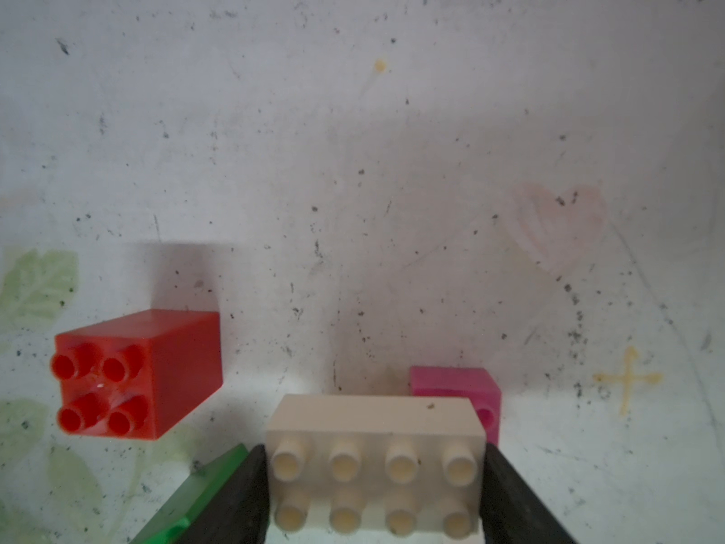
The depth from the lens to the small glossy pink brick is 113 millimeters.
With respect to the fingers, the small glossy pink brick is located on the right.
